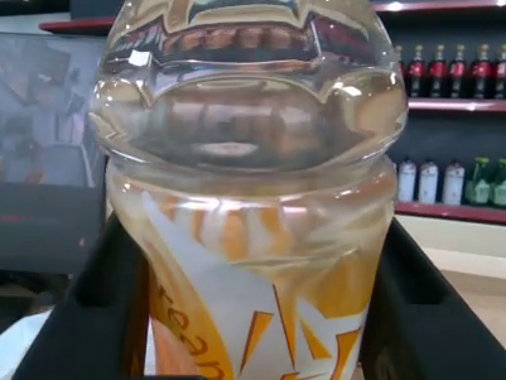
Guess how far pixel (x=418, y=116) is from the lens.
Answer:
about 180.2 cm
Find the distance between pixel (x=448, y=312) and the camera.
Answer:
about 8.2 cm
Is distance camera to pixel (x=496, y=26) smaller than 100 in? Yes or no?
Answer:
yes
